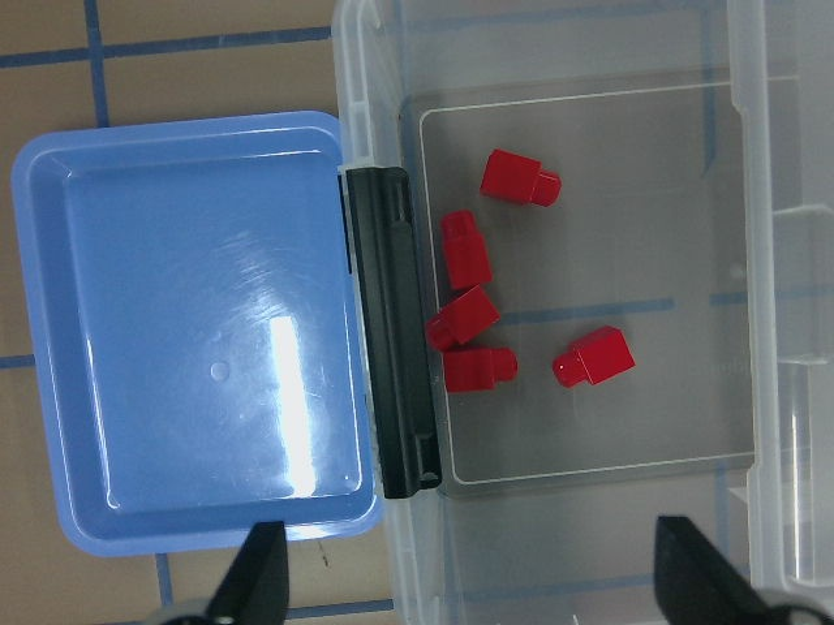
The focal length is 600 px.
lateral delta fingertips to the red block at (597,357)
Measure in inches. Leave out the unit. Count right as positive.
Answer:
4.8
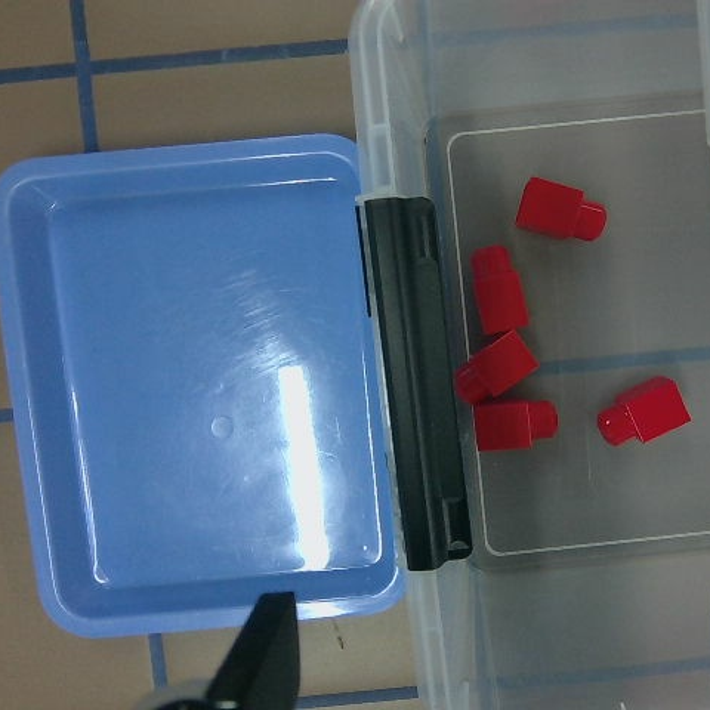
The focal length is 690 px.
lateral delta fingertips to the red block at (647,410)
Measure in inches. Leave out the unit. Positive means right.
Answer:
4.7
